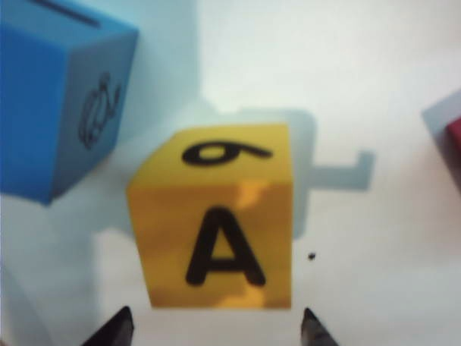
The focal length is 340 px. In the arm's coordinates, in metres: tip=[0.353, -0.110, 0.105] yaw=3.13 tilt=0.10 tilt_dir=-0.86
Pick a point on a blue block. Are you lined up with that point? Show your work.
Blue block: at (53, 99)
Where the gripper would land: (225, 271)
Gap right in the image ≈ -0.045 m
Gap up in the image ≈ 0.055 m
Image right, in the arm's axes = (cos(yaw), sin(yaw)) = (cos(3.13), sin(3.13)) = (-1.000, 0.012)
Image up, in the arm's axes = (-sin(yaw), cos(yaw)) = (-0.012, -1.000)
Move = gap right × image right + gap up × image up = -0.045 × (-1.000, 0.012) + 0.055 × (-0.012, -1.000) = (0.044, -0.056) m
New position = tip + move = (0.353, -0.110) + (0.044, -0.056) = (0.397, -0.166) m
Length of the move = √(0.044² + (-0.056)²) = 0.071 m
Lined up (within 0.02 m)? 0.071 ≥ 0.02, so no
